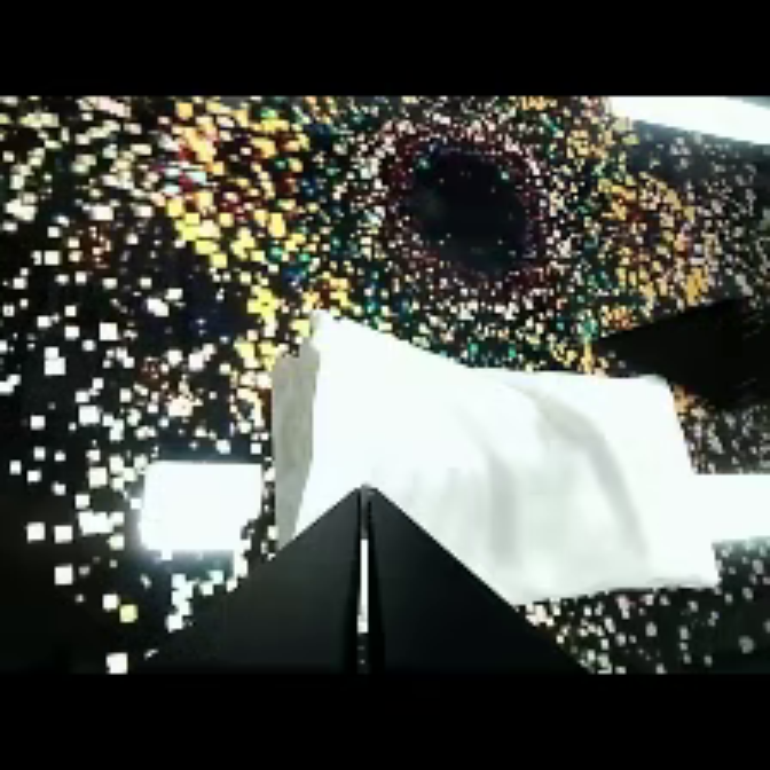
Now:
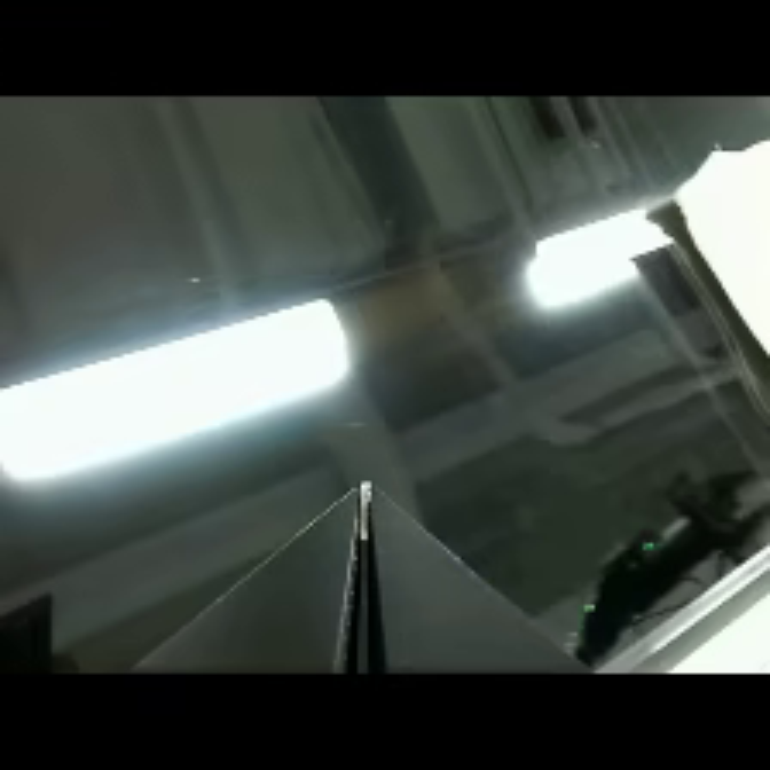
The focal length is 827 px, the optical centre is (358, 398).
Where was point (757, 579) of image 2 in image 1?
out of view
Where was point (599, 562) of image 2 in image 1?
out of view
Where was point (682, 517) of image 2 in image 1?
out of view
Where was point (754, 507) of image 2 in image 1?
out of view
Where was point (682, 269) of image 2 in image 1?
out of view
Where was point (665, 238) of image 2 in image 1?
out of view
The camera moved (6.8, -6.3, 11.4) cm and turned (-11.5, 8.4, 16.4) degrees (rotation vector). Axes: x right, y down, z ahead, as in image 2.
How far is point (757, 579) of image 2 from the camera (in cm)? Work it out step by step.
In image 1: out of view, so can't triangulate
Depth ≈ 63.1 cm
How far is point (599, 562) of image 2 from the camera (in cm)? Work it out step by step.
In image 1: out of view, so can't triangulate
Depth ≈ 56.2 cm
